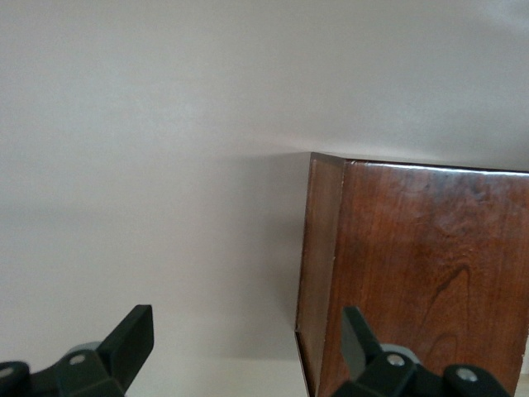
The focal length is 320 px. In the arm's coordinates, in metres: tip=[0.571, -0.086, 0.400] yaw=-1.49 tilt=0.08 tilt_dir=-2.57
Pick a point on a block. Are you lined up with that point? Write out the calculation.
Block: at (419, 244)
Where the gripper would land: (253, 202)
Offset right in the image ≈ 0.193 m
Offset up in the image ≈ -0.021 m
Image right, in the arm's axes = (cos(yaw), sin(yaw)) = (cos(-1.49), sin(-1.49)) = (0.081, -0.997)
Image up, in the arm's axes = (-sin(yaw), cos(yaw)) = (0.997, 0.081)
Move = offset right × image right + offset up × image up = 0.193 × (0.081, -0.997) + (-0.021) × (0.997, 0.081) = (-0.005, -0.194) m
Target = tip + move = (0.571, -0.086) + (-0.005, -0.194) = (0.566, -0.280) m
Length of the move = √((-0.005)² + (-0.194)²) = 0.194 m
Lined up (within 0.02 m)? 0.194 ≥ 0.02, so no
